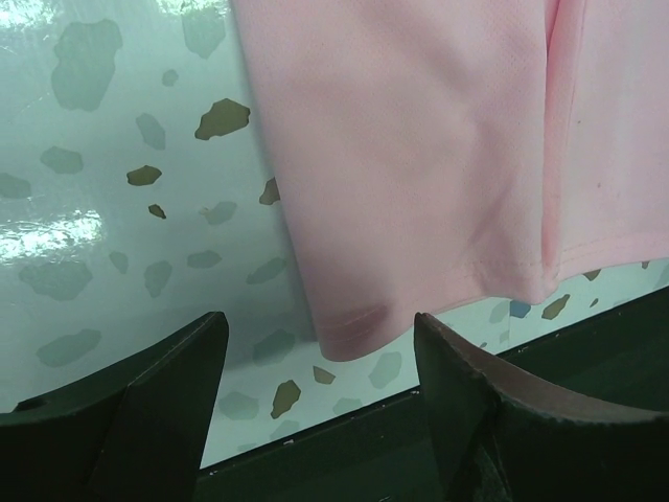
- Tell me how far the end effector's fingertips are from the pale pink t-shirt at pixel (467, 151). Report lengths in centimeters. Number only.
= 9.3
